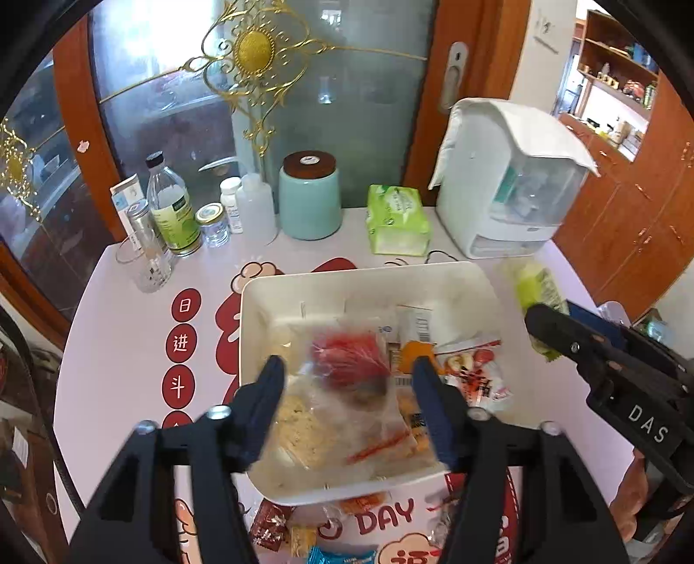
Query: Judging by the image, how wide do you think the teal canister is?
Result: 4.0 inches
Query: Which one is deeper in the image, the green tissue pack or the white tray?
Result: the green tissue pack
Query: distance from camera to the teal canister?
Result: 15.4 inches
